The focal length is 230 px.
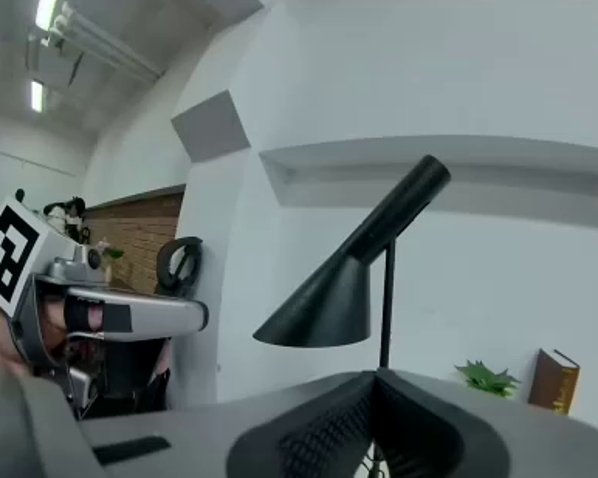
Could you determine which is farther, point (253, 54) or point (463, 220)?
point (253, 54)

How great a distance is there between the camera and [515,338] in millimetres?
397

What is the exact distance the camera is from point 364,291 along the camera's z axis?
259mm

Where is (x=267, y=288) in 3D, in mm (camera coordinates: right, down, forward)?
(-123, 184, 896)

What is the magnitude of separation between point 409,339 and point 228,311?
0.576 m

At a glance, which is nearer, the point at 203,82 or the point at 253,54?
the point at 253,54

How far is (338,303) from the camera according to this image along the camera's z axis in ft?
0.800

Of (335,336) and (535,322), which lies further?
(535,322)

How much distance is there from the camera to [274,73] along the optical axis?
2.756ft

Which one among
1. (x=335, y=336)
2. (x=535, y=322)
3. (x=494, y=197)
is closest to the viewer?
(x=335, y=336)

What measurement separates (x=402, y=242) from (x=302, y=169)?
0.475 metres

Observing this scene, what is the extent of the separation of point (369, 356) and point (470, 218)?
0.502 meters

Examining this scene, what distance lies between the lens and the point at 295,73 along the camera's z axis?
31.73 inches

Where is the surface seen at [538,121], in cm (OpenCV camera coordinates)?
(50.8, -28.8, 31.8)

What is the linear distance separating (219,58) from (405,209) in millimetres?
1040

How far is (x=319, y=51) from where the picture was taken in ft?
2.501

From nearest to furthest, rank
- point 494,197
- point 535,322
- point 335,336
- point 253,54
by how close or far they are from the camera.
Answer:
1. point 335,336
2. point 535,322
3. point 494,197
4. point 253,54

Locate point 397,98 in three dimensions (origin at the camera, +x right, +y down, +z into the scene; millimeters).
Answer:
(240, -386, 539)

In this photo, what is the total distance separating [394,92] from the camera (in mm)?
548

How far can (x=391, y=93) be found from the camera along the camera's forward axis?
21.77 inches

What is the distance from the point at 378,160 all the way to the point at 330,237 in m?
0.293

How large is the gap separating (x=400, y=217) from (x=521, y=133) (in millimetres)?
434

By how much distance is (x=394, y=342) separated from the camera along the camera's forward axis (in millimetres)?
587
